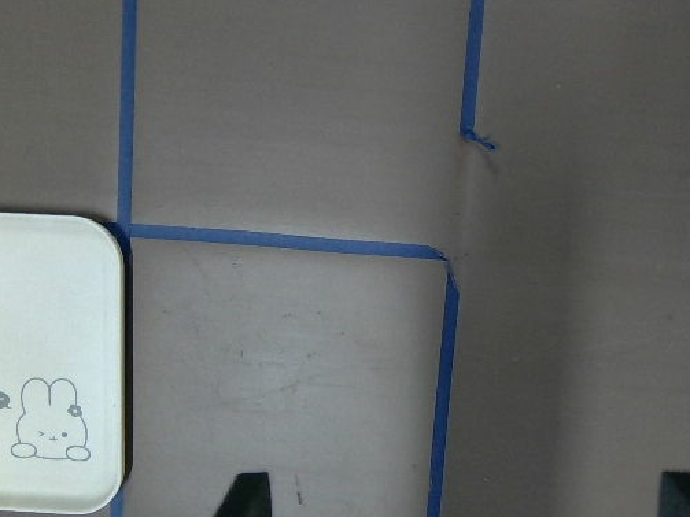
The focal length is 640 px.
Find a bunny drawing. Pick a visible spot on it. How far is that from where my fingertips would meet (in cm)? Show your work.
Where the fingertips would meet: at (471, 484), depth ≈ 16.0 cm
Bunny drawing: at (51, 418), depth ≈ 47.3 cm
Forward = object depth - fingertip depth = 47.3 - 16.0 = 31.3 cm
Right of the fingertips ≈ -28.8 cm
Down from the fingertips ≈ 6.4 cm
Straight-line distance = sqrt(forward^2 + right^2 + down^2) = sqrt(31.3^2 + (-28.8)^2 + 6.4^2) = 43.0 cm
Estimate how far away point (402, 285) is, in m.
0.463
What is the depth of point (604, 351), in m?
0.468
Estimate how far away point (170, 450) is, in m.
0.478
